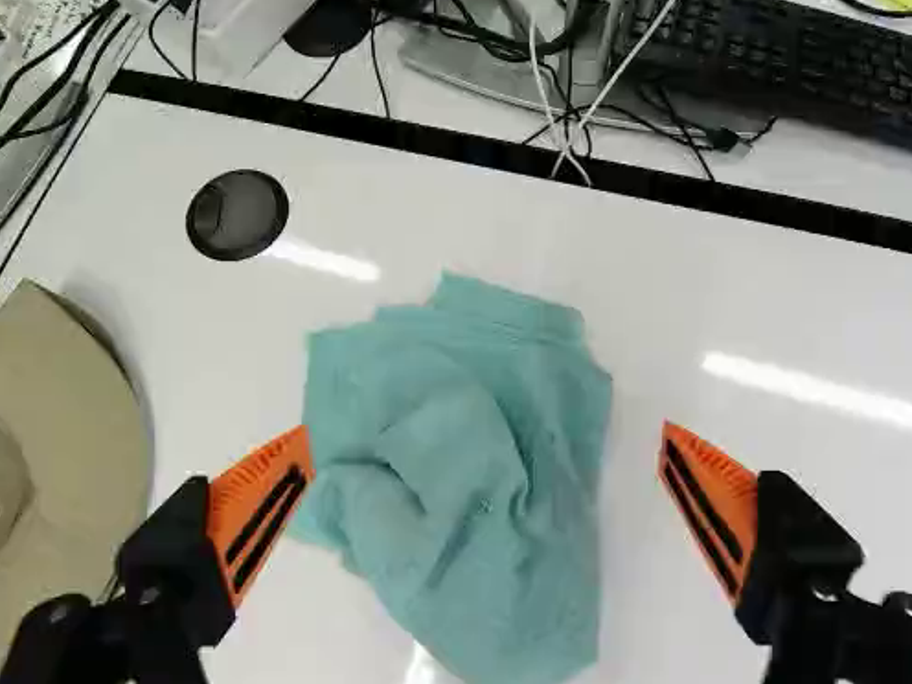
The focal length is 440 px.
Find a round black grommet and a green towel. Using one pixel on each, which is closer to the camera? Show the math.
Round black grommet: pixel (238, 216), depth ≈ 37.5 cm
Green towel: pixel (460, 508), depth ≈ 26.1 cm
Comparison: 26.1 < 37.5
Closer: green towel
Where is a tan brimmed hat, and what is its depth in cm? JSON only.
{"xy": [50, 434], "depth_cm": 30.4}
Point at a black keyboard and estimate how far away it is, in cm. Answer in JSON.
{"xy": [877, 81], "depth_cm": 35.9}
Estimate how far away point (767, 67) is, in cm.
36.1
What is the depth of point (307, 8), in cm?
42.2
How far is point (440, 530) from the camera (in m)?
0.258
